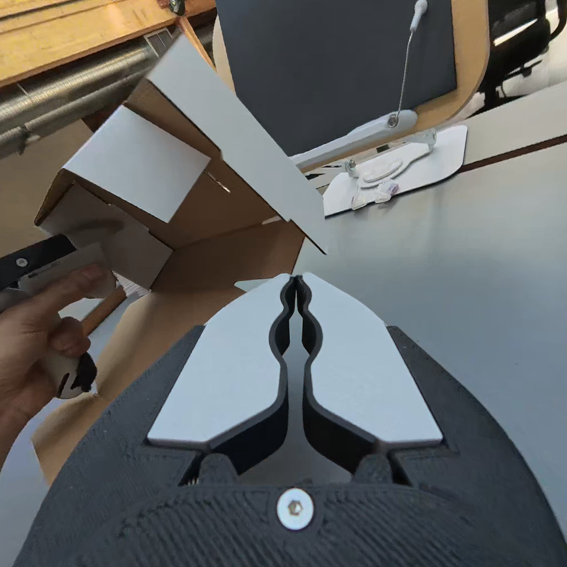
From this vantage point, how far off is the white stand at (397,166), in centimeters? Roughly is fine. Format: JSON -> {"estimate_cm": 45}
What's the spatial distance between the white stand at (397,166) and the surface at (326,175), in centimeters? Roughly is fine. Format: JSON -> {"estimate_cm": 20}
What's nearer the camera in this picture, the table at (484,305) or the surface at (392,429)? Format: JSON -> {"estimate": "surface at (392,429)"}
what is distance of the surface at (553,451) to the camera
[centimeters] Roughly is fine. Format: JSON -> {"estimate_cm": 14}
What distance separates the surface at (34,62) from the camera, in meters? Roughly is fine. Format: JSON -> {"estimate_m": 4.79}
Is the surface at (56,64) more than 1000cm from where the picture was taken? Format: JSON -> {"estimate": false}
